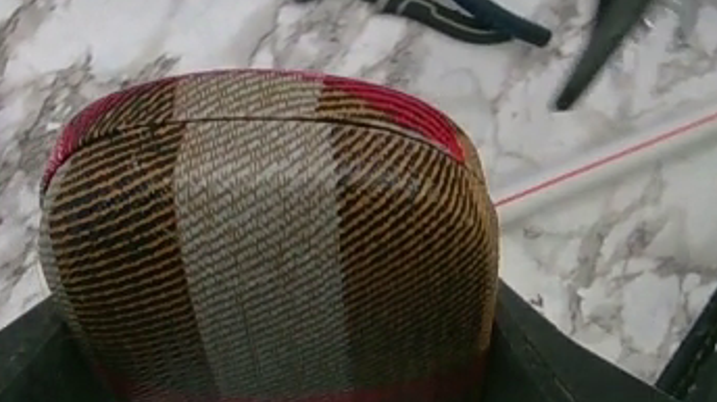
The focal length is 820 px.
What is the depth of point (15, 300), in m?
0.479
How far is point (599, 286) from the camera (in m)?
0.545
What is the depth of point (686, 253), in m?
0.563
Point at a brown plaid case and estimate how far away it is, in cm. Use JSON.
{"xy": [269, 244], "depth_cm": 9.6}
